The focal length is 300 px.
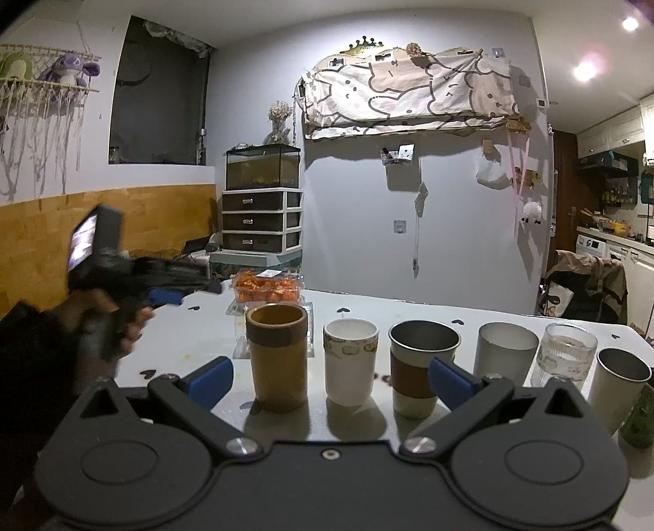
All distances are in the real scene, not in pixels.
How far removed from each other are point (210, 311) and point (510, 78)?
4.543 feet

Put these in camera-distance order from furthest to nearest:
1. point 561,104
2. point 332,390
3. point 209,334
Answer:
1. point 561,104
2. point 209,334
3. point 332,390

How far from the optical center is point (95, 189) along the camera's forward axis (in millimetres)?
899

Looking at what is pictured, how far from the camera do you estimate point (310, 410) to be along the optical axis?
14.03 inches

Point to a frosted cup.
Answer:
(507, 347)

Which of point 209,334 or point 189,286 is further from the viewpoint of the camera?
point 209,334

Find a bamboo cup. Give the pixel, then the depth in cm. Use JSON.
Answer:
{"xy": [278, 360], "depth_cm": 32.7}

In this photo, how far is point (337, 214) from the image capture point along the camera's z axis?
1.388 metres

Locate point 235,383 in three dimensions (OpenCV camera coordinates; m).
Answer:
(-0.141, 0.145, 0.405)

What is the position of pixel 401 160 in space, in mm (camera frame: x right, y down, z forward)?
(286, -516, 1191)

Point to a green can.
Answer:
(642, 417)

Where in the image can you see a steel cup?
(621, 380)

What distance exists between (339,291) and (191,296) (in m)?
0.822

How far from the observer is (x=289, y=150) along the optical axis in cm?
127.4

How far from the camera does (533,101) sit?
91.1 cm

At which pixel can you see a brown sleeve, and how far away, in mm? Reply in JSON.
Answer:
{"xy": [410, 378], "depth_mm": 317}

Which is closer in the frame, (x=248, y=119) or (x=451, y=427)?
(x=451, y=427)

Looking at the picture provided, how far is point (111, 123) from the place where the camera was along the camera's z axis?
0.935 m

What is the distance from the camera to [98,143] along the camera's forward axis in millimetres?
862

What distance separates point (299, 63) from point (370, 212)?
2.861 ft

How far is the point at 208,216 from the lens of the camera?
156.5 cm

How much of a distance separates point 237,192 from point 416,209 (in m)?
0.795

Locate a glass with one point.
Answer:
(566, 355)
